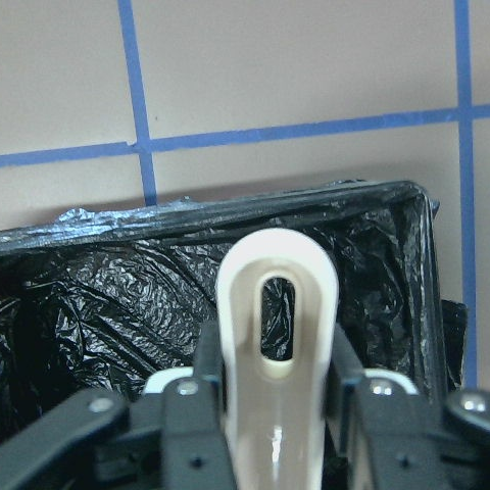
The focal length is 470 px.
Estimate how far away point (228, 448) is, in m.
0.09
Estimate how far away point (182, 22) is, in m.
0.34
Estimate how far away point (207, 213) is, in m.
0.26
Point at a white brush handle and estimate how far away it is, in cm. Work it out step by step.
Location: (275, 397)
Endpoints: (225, 359), (329, 359)
Size in the image = 329 − 225 = 104 px
Actual size ≈ 3.0 cm
Distance from the camera = focal length × actual size / size in the image = 470 × 3.0 / 104 = 13.6 cm
